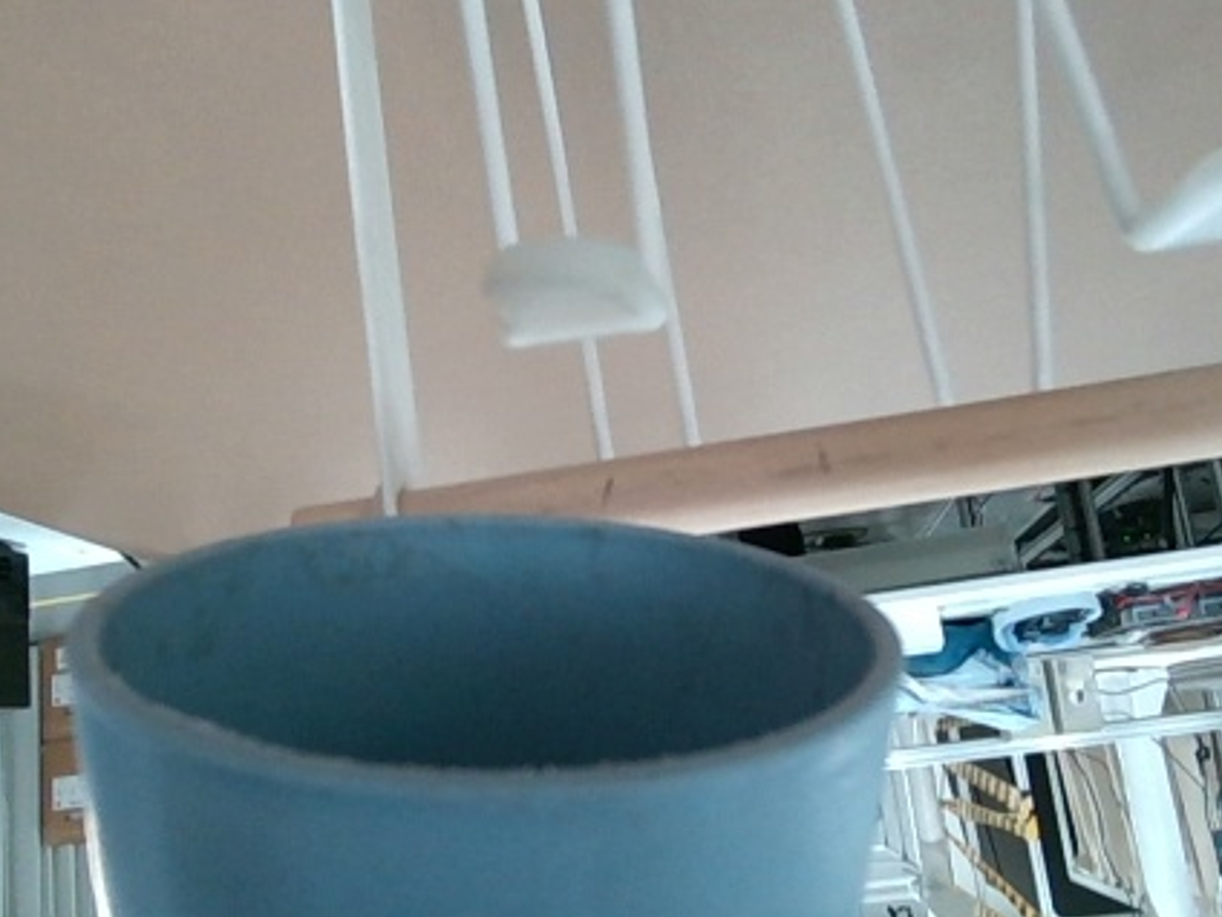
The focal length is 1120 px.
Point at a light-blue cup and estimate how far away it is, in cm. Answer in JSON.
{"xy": [488, 808], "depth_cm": 7.9}
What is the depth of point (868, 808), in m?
0.10
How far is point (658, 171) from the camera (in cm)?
40.1
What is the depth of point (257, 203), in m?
0.39
